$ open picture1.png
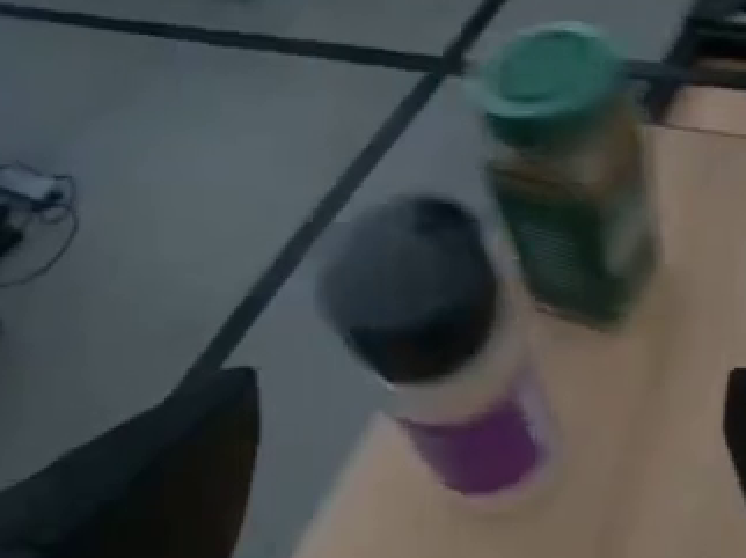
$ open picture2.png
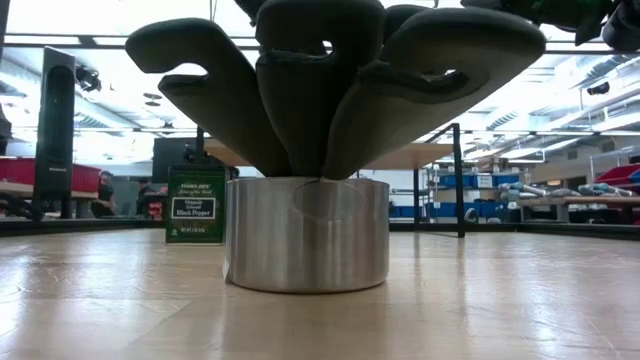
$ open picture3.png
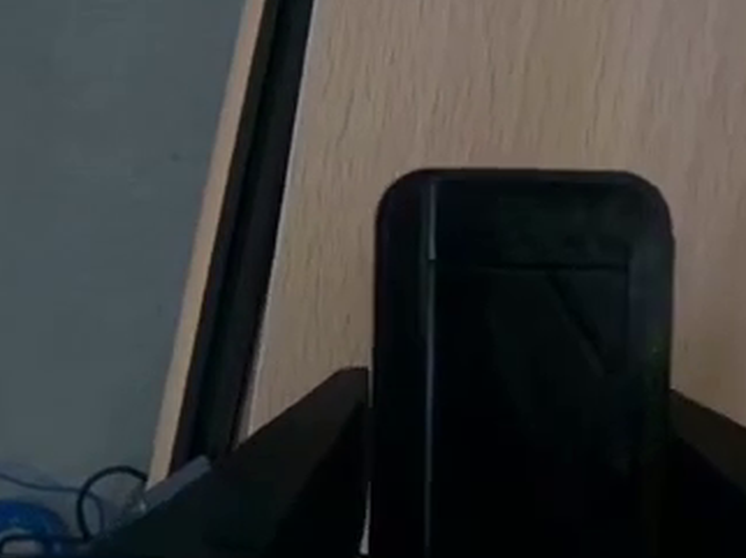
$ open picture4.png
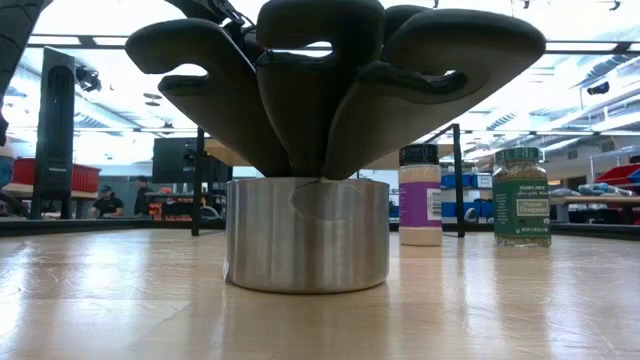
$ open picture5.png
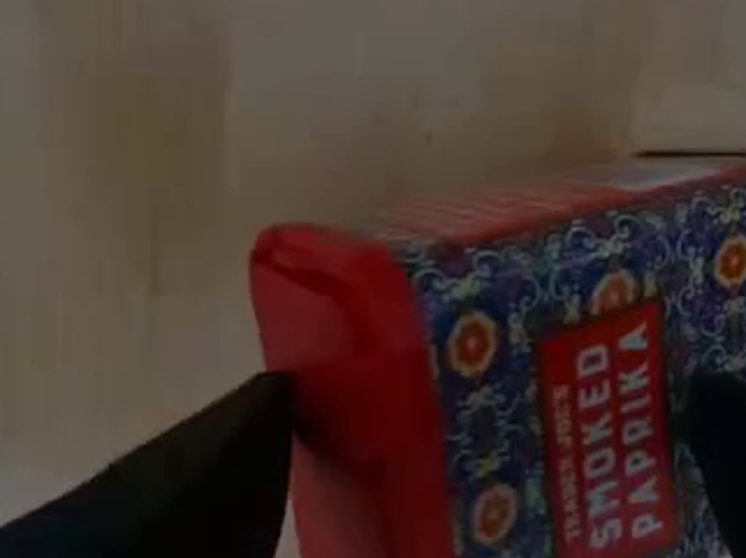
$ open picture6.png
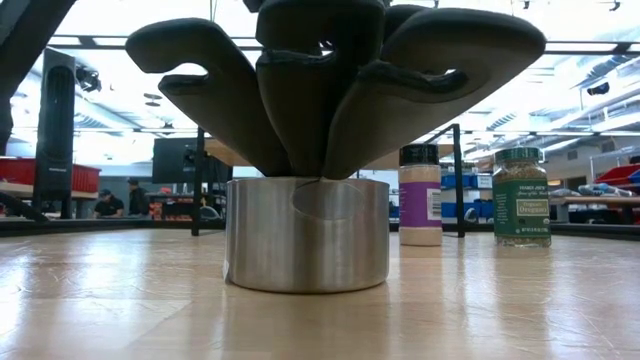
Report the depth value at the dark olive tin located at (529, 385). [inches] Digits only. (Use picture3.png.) 3.0
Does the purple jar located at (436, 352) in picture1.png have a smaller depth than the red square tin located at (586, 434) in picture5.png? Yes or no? no
